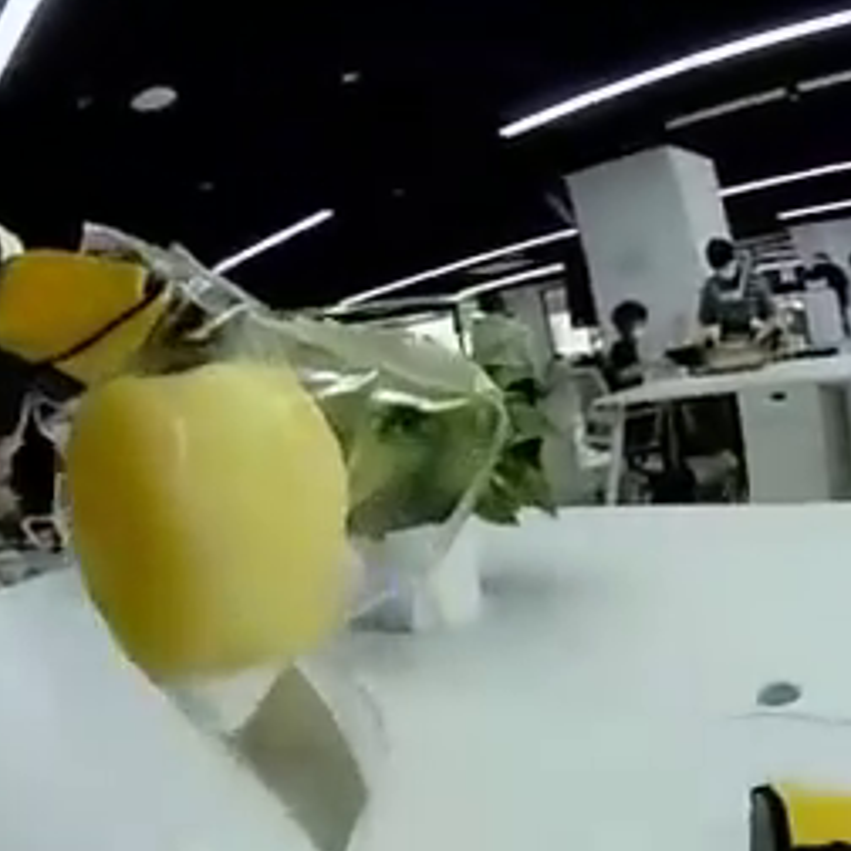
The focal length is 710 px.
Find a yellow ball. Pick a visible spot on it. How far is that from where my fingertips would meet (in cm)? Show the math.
Where the fingertips would meet: at (388, 777), depth ≈ 12.8 cm
Yellow ball: at (207, 474), depth ≈ 14.3 cm
Forward = object depth − fingertip depth = 14.3 − 12.8 = 1.5 cm
Right of the fingertips ≈ -3.6 cm
Down from the fingertips ≈ -5.8 cm
Distance = √(forward² + right² + down²) = √(1.5² + (-3.6)² + (-5.8)²) = 7.0 cm
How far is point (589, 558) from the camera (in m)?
0.95
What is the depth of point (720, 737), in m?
0.45
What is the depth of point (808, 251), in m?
5.34
